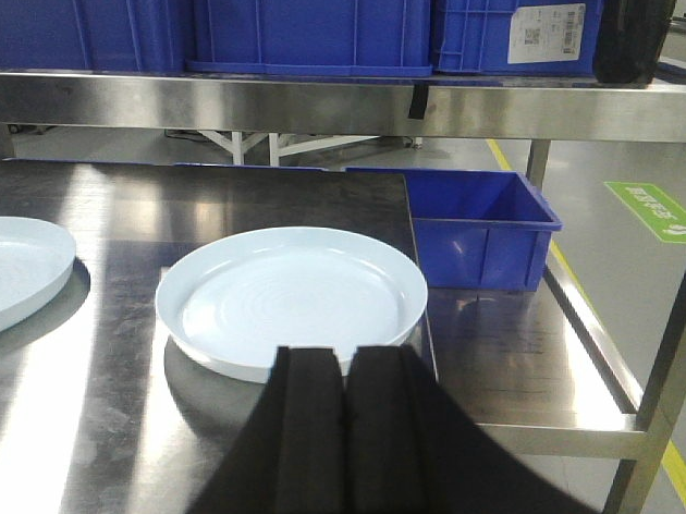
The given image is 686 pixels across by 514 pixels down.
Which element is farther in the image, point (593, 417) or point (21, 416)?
point (593, 417)

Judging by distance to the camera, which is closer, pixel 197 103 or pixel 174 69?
pixel 197 103

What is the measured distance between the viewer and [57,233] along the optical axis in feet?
1.472

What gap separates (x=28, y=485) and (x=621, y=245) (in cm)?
194.0

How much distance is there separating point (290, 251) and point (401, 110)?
251 millimetres

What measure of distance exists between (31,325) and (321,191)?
313 millimetres

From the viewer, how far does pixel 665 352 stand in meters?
0.745

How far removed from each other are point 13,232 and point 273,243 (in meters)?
0.222

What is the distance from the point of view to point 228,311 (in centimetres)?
37.7

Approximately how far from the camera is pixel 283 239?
1.482 feet

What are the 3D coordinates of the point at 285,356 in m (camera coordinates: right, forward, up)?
(-0.012, 0.111, -0.020)

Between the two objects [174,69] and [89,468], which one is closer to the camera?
[89,468]

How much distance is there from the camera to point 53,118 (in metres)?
0.637

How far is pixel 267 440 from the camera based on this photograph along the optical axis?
87mm

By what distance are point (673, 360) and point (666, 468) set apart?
0.656 meters

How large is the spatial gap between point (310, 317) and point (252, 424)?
0.281 meters

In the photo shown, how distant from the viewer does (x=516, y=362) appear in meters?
0.968

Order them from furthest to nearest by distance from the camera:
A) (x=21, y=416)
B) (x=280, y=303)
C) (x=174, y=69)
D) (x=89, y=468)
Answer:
(x=174, y=69) > (x=280, y=303) > (x=21, y=416) > (x=89, y=468)

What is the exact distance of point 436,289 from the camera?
1.187 meters

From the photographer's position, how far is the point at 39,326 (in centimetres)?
36.4

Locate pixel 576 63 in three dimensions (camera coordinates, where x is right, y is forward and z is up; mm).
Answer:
(321, 743, 267)

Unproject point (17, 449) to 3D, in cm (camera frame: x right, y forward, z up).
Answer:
(-15.9, 27.1, -9.4)

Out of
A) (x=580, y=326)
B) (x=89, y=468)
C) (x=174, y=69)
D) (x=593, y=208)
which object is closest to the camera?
(x=89, y=468)
